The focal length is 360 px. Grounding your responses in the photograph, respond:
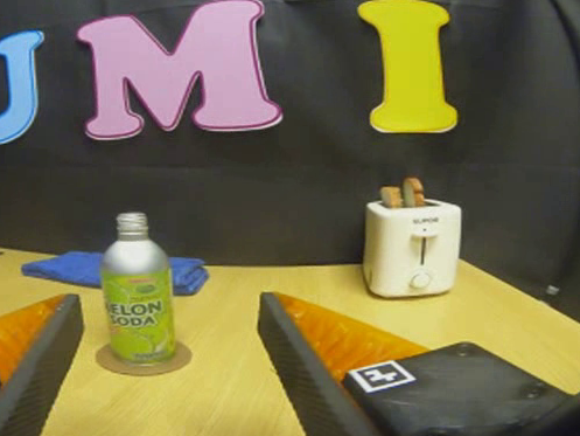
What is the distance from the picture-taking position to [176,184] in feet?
2.080

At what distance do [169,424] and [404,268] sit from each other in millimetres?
393

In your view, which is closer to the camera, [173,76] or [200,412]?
[200,412]

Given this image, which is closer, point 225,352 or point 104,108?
point 225,352

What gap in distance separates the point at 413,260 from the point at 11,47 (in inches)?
36.22

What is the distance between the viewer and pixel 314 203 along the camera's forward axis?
662 mm

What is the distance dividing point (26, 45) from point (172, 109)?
39.0 cm

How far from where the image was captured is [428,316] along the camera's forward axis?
434 mm

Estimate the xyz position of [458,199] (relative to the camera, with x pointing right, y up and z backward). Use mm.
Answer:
(366, 29, -664)

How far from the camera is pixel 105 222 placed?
2.132 ft

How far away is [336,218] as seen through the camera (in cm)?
67.3

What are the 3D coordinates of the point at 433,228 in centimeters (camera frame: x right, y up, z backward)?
(22.3, -2.3, -49.0)

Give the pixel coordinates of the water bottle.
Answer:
[137,303]

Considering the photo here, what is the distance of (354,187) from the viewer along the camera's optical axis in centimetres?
65.4

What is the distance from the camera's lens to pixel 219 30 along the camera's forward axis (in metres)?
0.550

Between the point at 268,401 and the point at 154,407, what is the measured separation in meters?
0.097

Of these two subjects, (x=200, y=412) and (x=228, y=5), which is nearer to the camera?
(x=200, y=412)

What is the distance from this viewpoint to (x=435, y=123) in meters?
0.618
